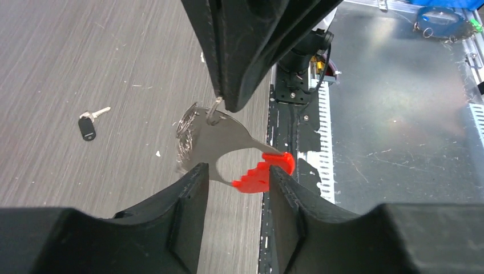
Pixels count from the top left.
* **left or right from the jaws to the black-headed key:** left
* **approach-axis distance from fingertips to the black-headed key:** 23.1 cm
